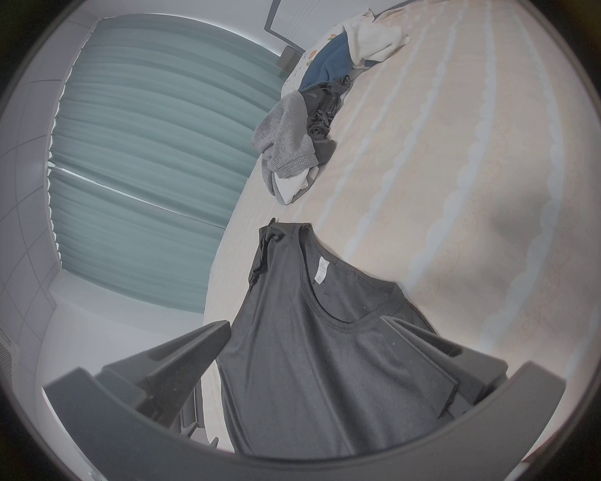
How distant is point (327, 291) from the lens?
0.191 meters

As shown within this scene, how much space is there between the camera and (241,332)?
35.8 cm

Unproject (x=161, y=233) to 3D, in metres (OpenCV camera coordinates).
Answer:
(-1.466, -0.075, 1.391)

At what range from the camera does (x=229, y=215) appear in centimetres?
155.3

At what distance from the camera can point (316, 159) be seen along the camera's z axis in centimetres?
26.9

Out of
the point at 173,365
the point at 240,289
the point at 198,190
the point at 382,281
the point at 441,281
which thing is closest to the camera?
the point at 173,365

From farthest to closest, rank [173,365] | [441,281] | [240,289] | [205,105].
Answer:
[205,105], [240,289], [441,281], [173,365]

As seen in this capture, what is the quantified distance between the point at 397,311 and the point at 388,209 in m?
0.101

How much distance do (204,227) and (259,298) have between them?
5.047ft

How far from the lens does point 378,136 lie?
0.189 m

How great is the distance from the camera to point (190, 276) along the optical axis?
5.923 feet

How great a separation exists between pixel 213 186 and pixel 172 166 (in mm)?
414

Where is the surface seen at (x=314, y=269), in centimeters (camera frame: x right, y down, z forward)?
(2.0, 3.9, 21.7)

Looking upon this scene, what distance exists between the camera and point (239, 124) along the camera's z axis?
44.92 inches

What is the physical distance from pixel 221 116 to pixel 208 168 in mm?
463

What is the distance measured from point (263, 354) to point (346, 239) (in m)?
0.254

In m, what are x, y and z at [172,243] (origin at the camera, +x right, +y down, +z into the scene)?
(-1.394, 0.032, 1.496)

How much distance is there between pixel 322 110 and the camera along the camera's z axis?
11.85 inches

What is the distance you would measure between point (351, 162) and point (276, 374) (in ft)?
1.157

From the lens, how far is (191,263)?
1.717m

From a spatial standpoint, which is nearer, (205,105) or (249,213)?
(249,213)

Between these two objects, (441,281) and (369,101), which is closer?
(441,281)

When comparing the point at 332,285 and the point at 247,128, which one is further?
the point at 247,128
